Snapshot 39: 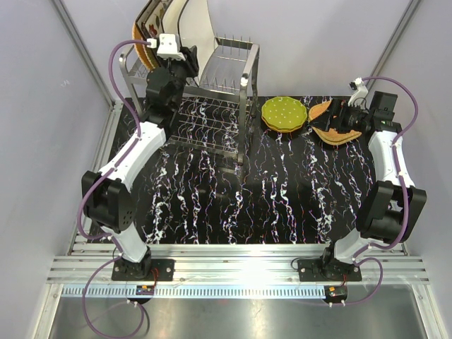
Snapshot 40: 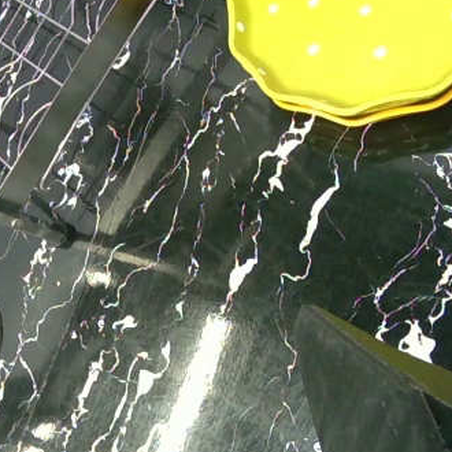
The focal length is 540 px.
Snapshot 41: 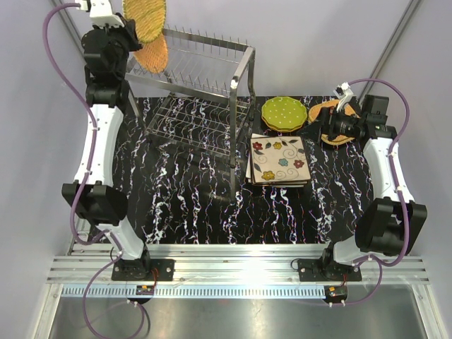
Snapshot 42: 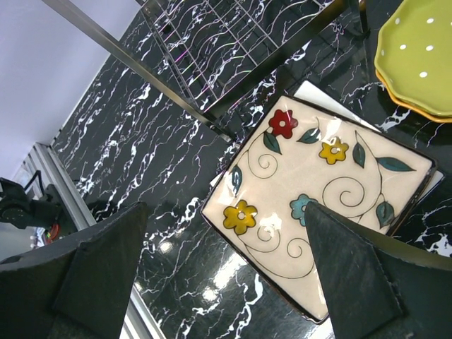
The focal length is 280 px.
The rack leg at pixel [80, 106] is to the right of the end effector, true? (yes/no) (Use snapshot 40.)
no
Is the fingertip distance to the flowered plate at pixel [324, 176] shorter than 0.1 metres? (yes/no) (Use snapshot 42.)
no
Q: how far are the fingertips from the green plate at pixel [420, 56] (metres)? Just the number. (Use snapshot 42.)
0.340
